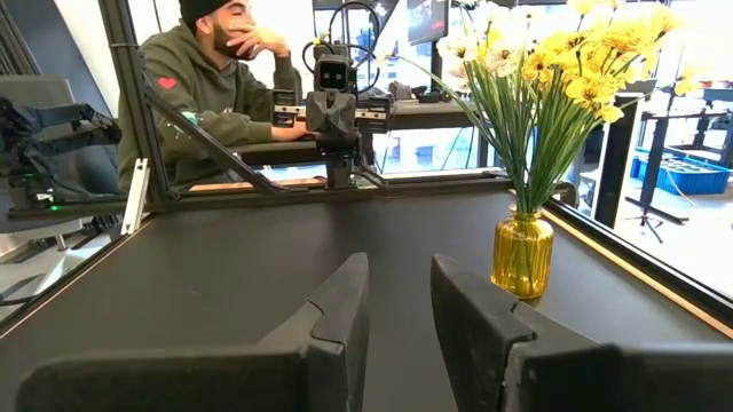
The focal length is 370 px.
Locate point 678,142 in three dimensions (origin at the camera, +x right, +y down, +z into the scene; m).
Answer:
(2.866, -0.620, 3.476)

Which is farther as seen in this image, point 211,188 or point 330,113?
point 211,188

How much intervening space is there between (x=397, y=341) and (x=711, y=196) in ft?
13.032

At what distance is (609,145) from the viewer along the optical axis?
230.0cm

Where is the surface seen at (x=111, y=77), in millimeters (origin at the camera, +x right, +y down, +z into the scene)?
(-2151, -1075, 3028)

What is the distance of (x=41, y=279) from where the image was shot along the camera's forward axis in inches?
82.56

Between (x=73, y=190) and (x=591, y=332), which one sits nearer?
(x=591, y=332)

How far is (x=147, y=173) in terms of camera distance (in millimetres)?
706

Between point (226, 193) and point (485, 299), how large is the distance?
790 mm

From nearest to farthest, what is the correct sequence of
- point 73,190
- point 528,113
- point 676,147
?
1. point 528,113
2. point 73,190
3. point 676,147

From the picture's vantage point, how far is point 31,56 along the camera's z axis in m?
2.592

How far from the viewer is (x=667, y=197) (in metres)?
3.127

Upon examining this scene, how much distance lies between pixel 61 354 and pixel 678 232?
3214 mm

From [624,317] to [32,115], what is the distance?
1031mm

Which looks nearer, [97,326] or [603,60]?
[603,60]

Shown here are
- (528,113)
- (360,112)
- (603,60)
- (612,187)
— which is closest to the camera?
(603,60)

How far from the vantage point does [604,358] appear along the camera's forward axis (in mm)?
37

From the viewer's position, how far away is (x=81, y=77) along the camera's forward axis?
297.8cm

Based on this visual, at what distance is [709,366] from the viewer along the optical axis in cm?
3.6

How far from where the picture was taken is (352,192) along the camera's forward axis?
76.7 centimetres

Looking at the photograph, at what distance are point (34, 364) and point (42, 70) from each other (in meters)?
3.357

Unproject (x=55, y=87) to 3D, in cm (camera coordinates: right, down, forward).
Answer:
(-187.9, -71.3, 217.8)

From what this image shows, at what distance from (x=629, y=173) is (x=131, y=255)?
267.2 centimetres
